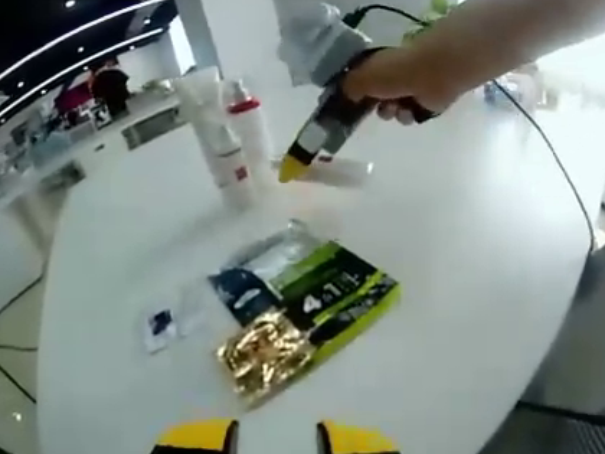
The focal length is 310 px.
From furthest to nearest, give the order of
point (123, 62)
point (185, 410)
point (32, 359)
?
point (123, 62), point (32, 359), point (185, 410)

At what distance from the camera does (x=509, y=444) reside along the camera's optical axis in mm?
117

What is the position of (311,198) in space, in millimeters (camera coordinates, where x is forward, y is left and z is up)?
(379, -12, 36)

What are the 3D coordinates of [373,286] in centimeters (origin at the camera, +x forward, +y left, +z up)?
(23.8, -5.8, -4.6)

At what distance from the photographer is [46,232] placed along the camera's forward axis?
2209 millimetres

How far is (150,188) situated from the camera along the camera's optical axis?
1.806 ft

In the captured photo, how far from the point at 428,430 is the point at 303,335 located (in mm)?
111

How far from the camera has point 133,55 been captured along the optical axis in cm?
397.7

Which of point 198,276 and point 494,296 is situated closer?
point 494,296

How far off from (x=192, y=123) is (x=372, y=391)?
0.333 metres

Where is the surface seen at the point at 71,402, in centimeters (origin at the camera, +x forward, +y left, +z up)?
(18.2, 21.0, -15.0)

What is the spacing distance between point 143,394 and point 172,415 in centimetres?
3.7

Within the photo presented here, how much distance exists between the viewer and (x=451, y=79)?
20.8 centimetres

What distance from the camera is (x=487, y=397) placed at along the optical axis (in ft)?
0.484

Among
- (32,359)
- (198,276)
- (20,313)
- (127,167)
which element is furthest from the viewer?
(20,313)

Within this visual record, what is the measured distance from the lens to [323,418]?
6.29 inches

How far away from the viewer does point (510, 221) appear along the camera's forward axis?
0.286 metres

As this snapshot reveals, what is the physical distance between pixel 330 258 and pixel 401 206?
0.119 m

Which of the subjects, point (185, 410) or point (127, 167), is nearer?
point (185, 410)

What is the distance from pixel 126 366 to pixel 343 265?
0.214 meters

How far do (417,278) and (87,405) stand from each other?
0.309 m

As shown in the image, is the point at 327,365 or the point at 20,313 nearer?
the point at 327,365

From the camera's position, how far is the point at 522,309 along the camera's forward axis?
0.640 feet
